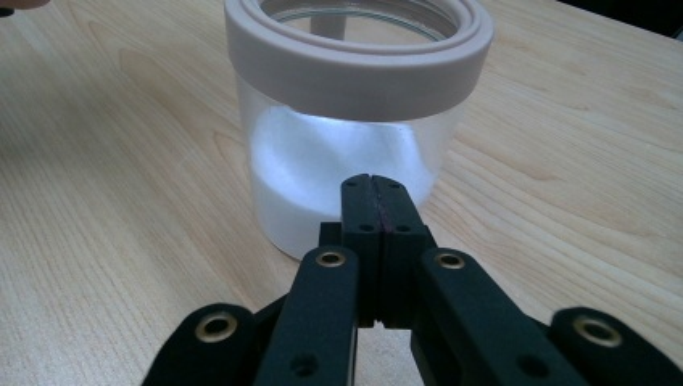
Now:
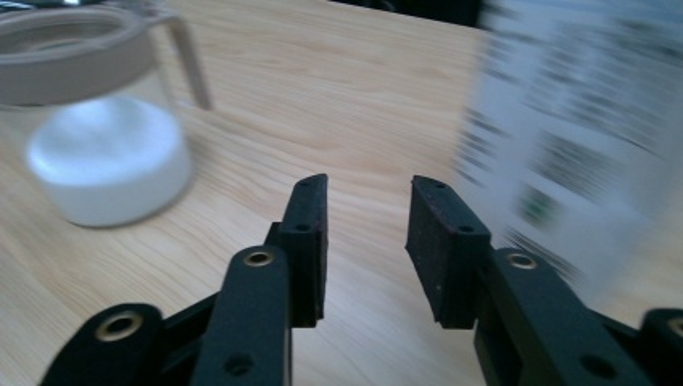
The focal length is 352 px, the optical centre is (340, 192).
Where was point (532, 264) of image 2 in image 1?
on the gripper
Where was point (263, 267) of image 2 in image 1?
on the gripper
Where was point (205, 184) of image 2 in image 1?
hidden
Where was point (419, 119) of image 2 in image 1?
[655, 162]
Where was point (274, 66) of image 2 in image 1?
hidden
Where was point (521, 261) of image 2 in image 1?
on the gripper
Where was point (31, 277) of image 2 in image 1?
[223, 285]
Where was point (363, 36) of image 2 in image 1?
[546, 32]
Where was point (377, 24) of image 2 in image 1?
[560, 20]
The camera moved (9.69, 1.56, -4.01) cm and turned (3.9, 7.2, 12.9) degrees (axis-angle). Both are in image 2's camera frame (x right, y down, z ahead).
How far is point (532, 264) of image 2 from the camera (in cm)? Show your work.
Match in image 1: it moves with the camera, so can't triangulate
Depth ≈ 7.0 cm
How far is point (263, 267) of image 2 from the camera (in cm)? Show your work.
Match in image 1: it moves with the camera, so can't triangulate
Depth ≈ 6.8 cm
